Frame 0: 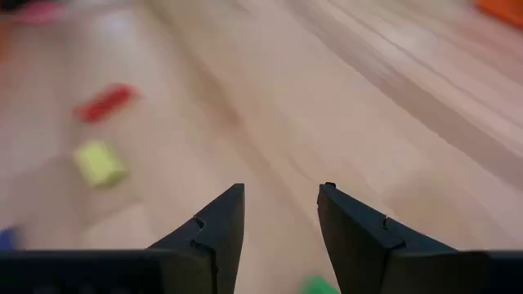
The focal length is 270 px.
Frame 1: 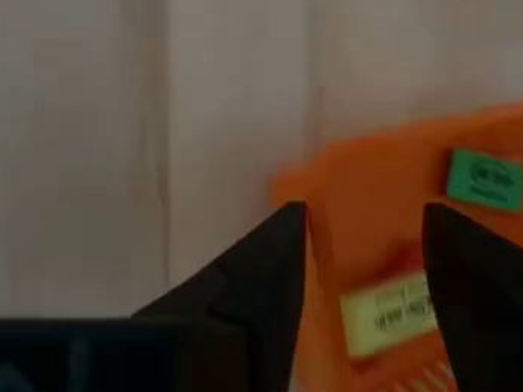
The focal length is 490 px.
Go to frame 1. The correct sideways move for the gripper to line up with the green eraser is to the right.
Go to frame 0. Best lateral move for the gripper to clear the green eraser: right.
